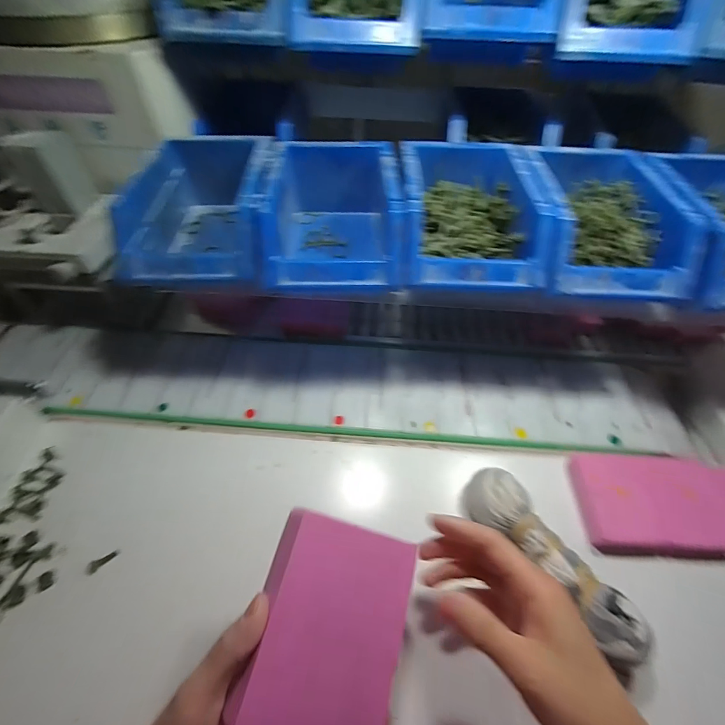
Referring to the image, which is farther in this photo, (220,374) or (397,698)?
(220,374)

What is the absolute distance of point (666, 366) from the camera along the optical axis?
44.8 cm

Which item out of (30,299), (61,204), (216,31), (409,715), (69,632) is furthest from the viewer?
(30,299)

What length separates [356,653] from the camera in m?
0.207

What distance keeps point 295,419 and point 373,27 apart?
0.399m

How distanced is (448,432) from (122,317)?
0.432 metres

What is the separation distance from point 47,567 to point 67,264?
295mm

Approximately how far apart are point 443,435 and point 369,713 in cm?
22.7

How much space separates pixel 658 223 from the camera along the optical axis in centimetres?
33.6

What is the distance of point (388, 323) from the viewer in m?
0.478

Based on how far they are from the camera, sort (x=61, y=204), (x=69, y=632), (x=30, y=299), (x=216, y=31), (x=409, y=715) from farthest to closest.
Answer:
(x=30, y=299) → (x=61, y=204) → (x=216, y=31) → (x=69, y=632) → (x=409, y=715)

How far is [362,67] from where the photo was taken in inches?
19.56

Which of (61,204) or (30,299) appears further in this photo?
(30,299)

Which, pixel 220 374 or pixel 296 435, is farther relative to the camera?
pixel 220 374

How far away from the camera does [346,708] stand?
19.6cm

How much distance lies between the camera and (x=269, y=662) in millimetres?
183

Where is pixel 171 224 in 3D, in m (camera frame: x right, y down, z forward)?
(-0.213, -0.154, 0.400)

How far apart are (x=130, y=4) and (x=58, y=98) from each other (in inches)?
5.88

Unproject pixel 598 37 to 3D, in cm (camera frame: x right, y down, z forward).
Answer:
(22.4, -30.8, 34.0)

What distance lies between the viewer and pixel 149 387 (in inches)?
15.95

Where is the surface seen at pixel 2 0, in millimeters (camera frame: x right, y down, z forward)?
(-355, -356, 353)

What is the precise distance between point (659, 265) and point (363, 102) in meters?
0.454

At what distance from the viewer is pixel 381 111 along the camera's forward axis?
0.550 meters
